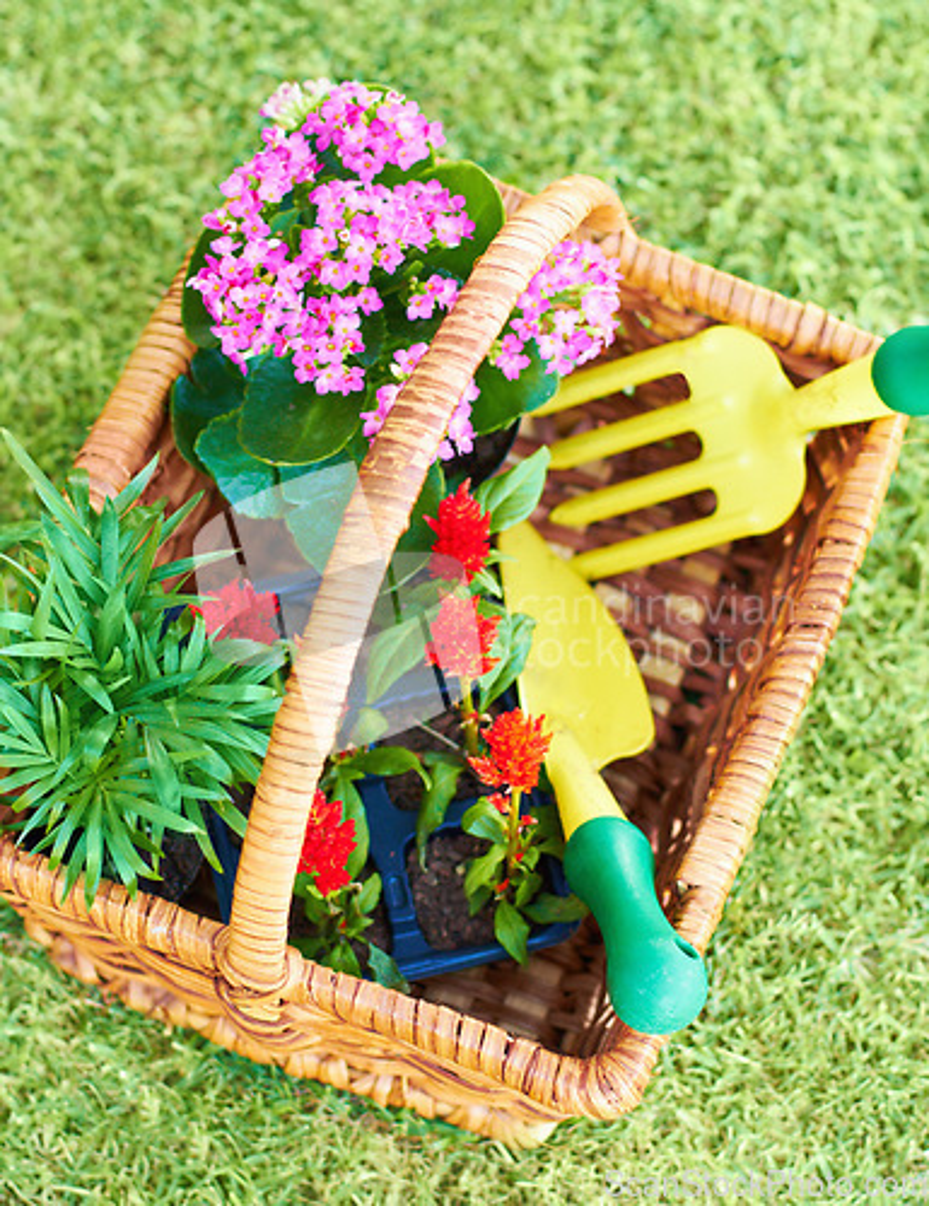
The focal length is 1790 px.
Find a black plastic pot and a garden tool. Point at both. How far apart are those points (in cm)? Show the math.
Black plastic pot: at (401, 893), depth ≈ 79.4 cm
Garden tool: at (587, 809), depth ≈ 77.2 cm
Difference in the image plane ≈ 9.0 cm
Depth difference = 79.4 − 77.2 = 2.2 cm
Distance = √(difference in the image plane² + depth difference²) = √(9.0² + 2.2²) = 9.3 cm
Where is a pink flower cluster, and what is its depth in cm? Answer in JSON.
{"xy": [367, 249], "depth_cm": 71.1}
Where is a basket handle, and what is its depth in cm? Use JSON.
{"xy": [363, 568], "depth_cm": 63.5}
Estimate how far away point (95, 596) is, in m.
0.716
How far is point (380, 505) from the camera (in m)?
0.645
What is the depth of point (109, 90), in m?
1.063
